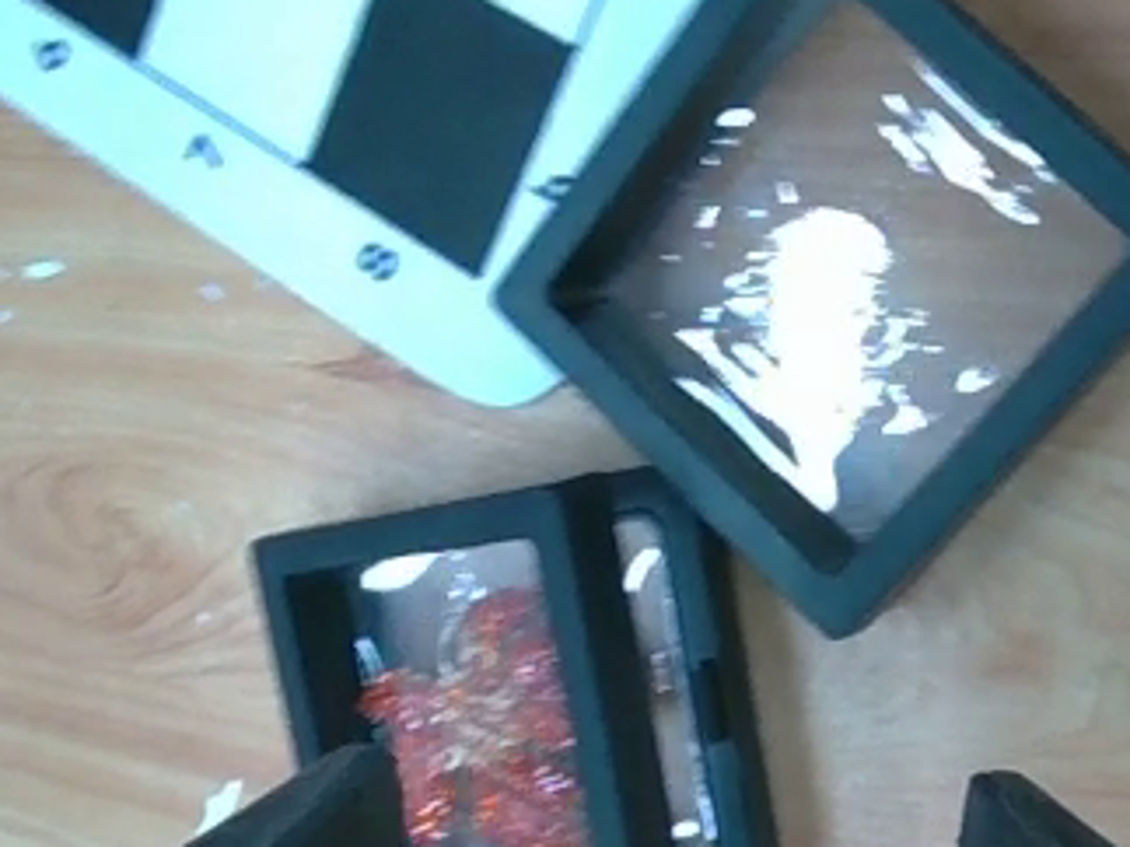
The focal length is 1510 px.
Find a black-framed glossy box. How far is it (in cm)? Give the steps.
Location: (855, 253)
Endpoints: (657, 463), (1009, 55)
Apparent size = √((1009 - 657)² + (463 - 55)²) = 539 px
Physical size ≈ 6.9 cm
Distance from the camera = focal length × physical size / apparent size = 1510 × 6.9 / 539 = 19.3 cm
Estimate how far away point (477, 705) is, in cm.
23.3
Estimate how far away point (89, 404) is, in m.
0.266
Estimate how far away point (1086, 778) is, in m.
0.208
